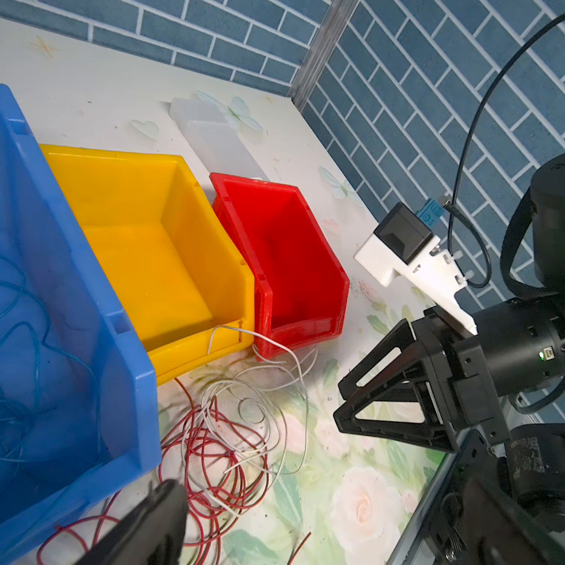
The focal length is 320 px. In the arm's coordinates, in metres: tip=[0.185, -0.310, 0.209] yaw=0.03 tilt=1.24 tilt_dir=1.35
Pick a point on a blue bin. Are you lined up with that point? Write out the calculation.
Blue bin: pixel (117, 343)
Where the gripper would land if lowered straight down: (162, 539)
Offset right in the image ~ -0.069 m
Offset up in the image ~ 0.067 m
Image right, in the arm's axes = (cos(yaw), sin(yaw)) = (cos(0.03), sin(0.03)) = (1.000, 0.030)
Image up, in the arm's axes = (-sin(yaw), cos(yaw)) = (-0.030, 1.000)
Move = offset right * image right + offset up * image up = -0.069 * (1.000, 0.030) + 0.067 * (-0.030, 1.000) = (-0.071, 0.065) m
Target = tip + move = (0.185, -0.310) + (-0.071, 0.065) = (0.114, -0.245) m
Length of the move = sqrt((-0.071)**2 + 0.065**2) = 0.096 m
Lined up (within 0.02 m)? 0.096 >= 0.02, so no
